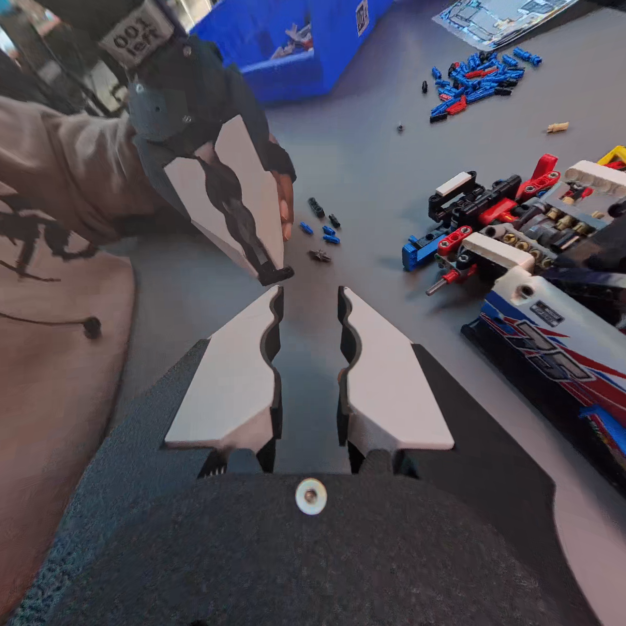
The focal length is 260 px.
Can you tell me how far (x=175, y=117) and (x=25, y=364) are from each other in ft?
0.69

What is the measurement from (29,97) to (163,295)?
26.96 inches

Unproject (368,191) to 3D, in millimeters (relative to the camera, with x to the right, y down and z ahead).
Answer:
(54, -118, 255)

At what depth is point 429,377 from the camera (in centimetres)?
8.0

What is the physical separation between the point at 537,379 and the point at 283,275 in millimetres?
153

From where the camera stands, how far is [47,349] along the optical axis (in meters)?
0.21

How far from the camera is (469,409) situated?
0.07 m

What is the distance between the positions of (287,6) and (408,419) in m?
0.73

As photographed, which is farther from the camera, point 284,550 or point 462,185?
point 462,185

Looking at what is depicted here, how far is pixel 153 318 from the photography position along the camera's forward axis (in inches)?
10.64

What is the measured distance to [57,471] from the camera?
0.18 m

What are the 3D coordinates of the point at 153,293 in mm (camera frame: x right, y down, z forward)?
(-177, -22, 290)

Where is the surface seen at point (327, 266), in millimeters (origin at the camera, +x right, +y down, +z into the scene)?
(13, -40, 229)

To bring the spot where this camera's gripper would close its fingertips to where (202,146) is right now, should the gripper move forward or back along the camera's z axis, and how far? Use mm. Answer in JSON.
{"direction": "forward", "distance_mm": 34}

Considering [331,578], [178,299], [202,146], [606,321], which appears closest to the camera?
[331,578]

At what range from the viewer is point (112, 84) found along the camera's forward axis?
356.1 centimetres

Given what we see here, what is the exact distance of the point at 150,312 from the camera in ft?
0.91

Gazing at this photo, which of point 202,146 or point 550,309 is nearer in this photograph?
point 550,309

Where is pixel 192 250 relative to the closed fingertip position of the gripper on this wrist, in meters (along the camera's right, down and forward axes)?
(-0.140, -0.058, 0.152)

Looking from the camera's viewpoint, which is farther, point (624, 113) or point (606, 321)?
point (624, 113)

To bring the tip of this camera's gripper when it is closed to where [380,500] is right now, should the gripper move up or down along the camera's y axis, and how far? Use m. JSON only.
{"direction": "down", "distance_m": 0.049}

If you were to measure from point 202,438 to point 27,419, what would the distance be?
8.45 inches

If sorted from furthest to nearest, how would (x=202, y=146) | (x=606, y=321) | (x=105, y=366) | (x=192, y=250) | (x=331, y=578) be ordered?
(x=192, y=250)
(x=105, y=366)
(x=202, y=146)
(x=606, y=321)
(x=331, y=578)

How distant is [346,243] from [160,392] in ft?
0.64

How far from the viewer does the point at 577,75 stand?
0.771ft

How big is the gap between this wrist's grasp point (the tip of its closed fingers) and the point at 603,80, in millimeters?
315

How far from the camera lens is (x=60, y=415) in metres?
0.20
